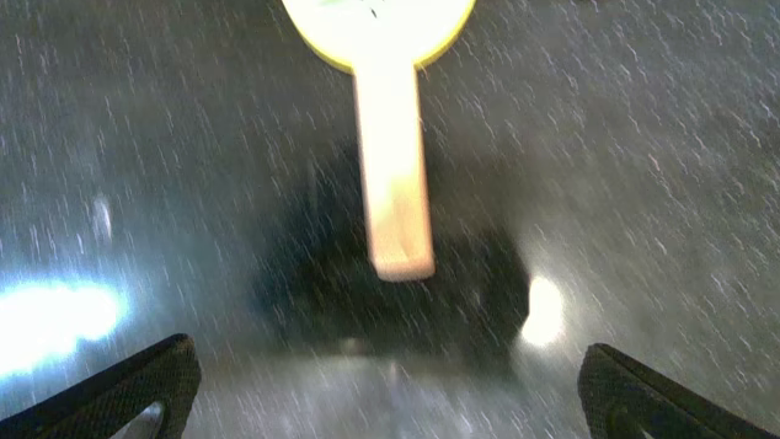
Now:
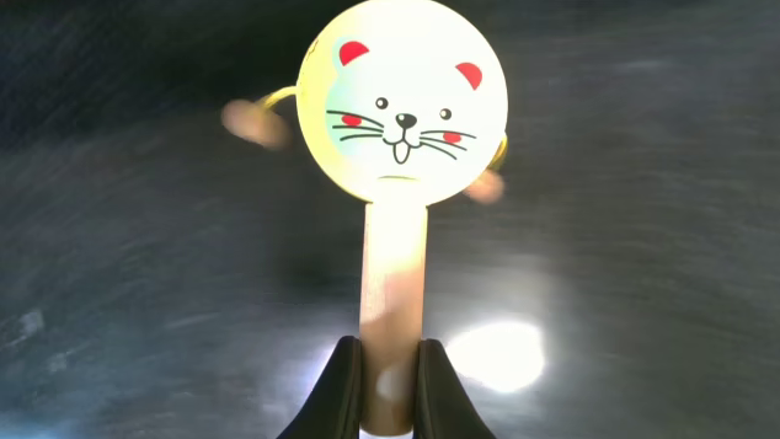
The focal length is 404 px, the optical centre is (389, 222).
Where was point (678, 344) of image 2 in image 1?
out of view
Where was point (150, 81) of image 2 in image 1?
out of view
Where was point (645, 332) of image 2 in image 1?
out of view
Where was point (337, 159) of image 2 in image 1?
moved
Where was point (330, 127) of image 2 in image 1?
moved
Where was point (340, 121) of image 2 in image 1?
moved
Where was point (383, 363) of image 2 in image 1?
moved
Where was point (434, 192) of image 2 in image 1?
moved
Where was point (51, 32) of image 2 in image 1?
out of view
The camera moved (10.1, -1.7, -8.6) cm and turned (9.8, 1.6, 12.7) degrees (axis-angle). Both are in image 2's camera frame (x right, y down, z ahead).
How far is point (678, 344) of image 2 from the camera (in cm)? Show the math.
Same point in image 1: out of view, so can't triangulate
Depth by eye: about 21.3 cm
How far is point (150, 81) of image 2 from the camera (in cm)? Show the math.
Same point in image 1: out of view, so can't triangulate
Depth by eye: about 21.5 cm
